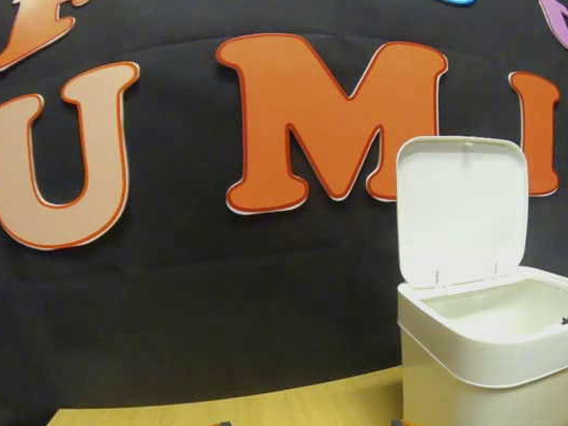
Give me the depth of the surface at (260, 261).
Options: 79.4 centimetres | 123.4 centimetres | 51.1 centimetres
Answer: 51.1 centimetres
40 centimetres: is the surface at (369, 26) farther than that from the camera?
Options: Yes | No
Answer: Yes
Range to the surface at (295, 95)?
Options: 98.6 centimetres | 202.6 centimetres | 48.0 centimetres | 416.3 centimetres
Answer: 48.0 centimetres
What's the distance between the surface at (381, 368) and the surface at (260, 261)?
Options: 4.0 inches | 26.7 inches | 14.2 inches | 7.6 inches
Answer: 14.2 inches
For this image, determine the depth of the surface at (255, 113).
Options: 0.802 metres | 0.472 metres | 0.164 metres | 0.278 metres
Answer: 0.472 metres
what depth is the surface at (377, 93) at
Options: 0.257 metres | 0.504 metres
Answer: 0.504 metres
